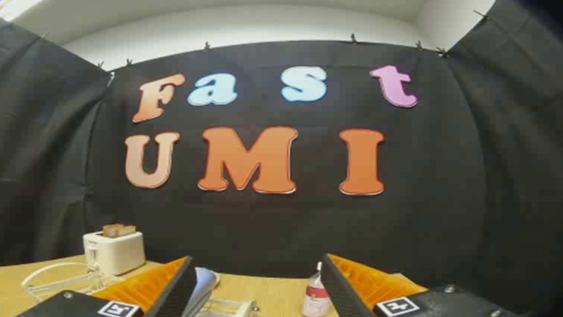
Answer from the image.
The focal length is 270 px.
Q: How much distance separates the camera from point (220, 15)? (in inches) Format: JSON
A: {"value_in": 48.3}
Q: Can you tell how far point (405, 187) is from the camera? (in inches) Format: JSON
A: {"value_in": 27.6}
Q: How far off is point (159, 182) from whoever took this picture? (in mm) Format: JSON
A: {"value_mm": 813}
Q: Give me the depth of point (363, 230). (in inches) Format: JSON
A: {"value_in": 27.2}
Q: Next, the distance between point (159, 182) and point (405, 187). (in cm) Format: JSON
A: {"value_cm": 75.5}
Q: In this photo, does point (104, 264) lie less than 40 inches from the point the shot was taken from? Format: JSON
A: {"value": true}
